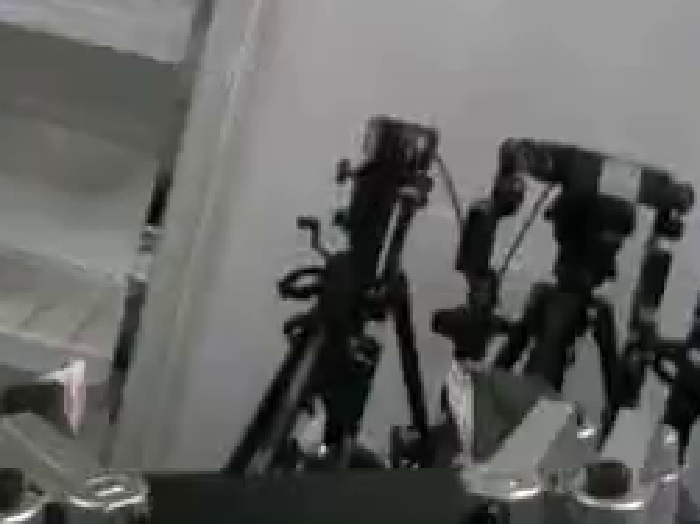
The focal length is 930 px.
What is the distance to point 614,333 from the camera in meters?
1.205

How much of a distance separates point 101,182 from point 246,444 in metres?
0.432

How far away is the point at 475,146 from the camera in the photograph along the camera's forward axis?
1556 mm

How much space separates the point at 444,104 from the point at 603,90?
26.7 centimetres

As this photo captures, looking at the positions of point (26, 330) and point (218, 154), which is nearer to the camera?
point (26, 330)

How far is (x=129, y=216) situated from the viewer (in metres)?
1.327

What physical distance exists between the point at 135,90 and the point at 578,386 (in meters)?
0.735

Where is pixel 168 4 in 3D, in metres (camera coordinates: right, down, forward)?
(-0.269, -0.381, 1.326)

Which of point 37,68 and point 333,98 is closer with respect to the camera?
point 37,68

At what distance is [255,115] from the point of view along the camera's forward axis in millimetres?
1495

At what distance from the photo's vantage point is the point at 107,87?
130.2 centimetres

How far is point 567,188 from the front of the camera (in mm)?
1161

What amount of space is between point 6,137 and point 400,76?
0.637 metres

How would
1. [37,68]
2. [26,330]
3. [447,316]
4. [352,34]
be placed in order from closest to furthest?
1. [26,330]
2. [447,316]
3. [37,68]
4. [352,34]

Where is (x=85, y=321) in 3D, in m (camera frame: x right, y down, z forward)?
(-0.324, 0.072, 1.107)

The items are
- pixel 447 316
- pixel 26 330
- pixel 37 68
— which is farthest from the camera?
pixel 37 68

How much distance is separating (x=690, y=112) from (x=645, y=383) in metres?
0.532

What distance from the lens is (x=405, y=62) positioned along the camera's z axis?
152.3 cm

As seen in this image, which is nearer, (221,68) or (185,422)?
(221,68)

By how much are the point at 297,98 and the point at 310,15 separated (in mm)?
139

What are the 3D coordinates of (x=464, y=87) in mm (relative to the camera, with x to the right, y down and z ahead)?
(186, -290, 1542)

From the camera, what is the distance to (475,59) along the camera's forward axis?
1538 mm

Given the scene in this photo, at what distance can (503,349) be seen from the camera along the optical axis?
1.173 metres
